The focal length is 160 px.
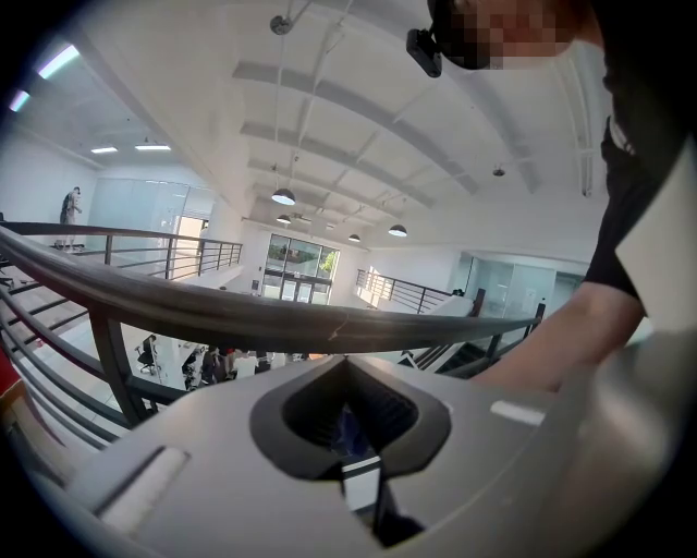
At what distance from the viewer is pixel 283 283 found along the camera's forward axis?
23.515ft

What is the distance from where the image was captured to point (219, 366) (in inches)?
109.23

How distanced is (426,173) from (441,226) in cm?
151.8

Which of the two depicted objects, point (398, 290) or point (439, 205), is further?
point (398, 290)

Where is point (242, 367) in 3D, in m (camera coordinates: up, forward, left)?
(-1.649, 2.568, 1.888)

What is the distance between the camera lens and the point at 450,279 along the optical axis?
4157mm

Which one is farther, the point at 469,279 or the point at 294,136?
the point at 469,279

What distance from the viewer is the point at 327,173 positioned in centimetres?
415.4

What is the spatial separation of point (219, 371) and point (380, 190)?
6.12m

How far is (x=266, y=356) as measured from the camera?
3766mm

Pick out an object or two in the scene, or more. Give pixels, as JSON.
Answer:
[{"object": "handrail", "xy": [219, 311]}]

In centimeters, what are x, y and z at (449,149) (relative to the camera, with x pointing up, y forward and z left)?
(243.1, 233.8, -196.9)

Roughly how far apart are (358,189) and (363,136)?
6.522 ft

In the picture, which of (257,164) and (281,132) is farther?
(257,164)

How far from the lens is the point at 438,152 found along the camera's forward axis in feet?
8.16

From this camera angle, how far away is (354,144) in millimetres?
2961

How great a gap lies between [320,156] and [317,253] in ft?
14.74

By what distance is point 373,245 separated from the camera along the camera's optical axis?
678.8cm
